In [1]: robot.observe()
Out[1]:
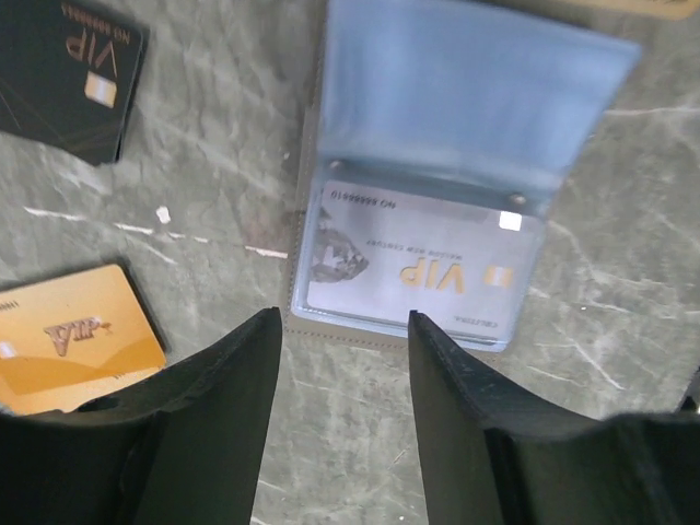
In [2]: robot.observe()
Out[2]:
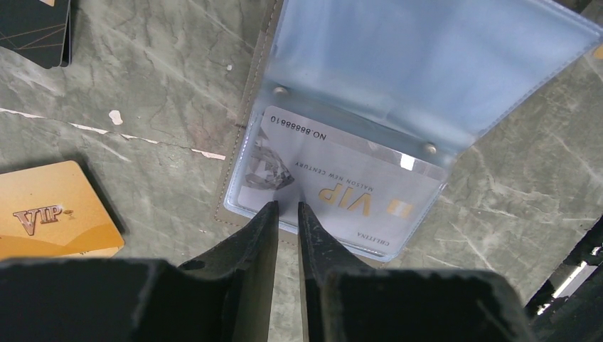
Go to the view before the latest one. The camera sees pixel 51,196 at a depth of 20.6 cm.
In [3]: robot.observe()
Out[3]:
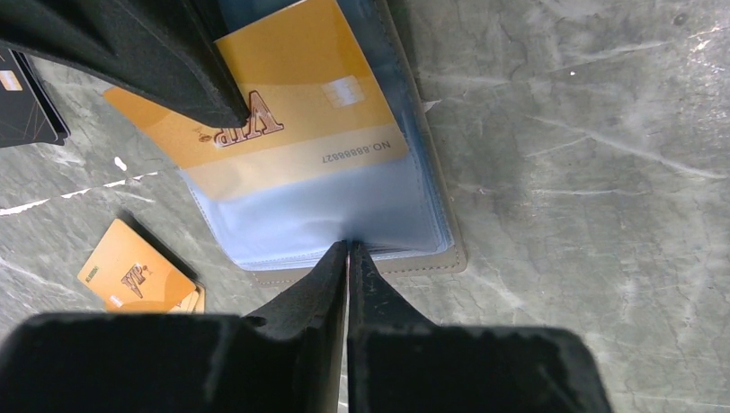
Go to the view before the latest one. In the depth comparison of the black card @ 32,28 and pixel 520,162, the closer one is the black card @ 32,28.
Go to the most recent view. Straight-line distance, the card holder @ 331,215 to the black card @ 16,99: 15.4 cm.
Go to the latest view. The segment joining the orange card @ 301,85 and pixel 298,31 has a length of 1.5 cm.
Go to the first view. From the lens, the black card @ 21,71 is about 18.1 cm away.
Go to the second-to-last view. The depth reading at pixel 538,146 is 14.6 cm.
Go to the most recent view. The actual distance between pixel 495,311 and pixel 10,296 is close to 37.6 cm.
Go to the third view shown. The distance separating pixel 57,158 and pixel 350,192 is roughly 16.5 cm.
